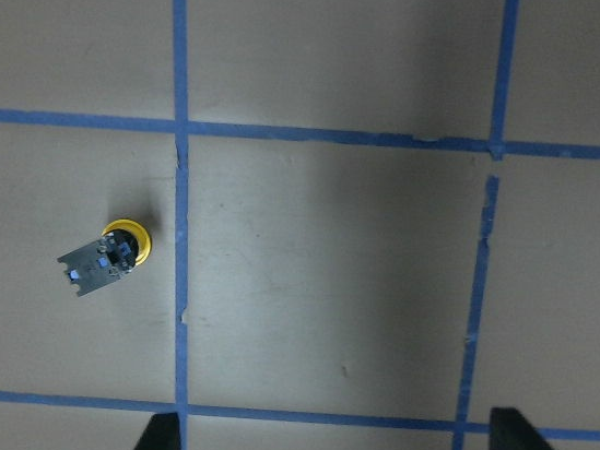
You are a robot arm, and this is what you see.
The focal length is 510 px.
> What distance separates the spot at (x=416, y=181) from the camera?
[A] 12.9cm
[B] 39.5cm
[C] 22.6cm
B
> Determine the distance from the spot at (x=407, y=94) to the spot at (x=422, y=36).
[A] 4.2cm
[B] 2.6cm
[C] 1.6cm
A
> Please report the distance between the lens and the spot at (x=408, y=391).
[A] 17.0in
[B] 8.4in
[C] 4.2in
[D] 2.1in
A
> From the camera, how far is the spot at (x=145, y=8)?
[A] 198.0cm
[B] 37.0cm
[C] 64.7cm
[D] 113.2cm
B
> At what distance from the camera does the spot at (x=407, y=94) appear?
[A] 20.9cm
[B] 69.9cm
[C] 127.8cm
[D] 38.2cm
D
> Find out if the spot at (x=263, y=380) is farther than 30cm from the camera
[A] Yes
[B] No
A
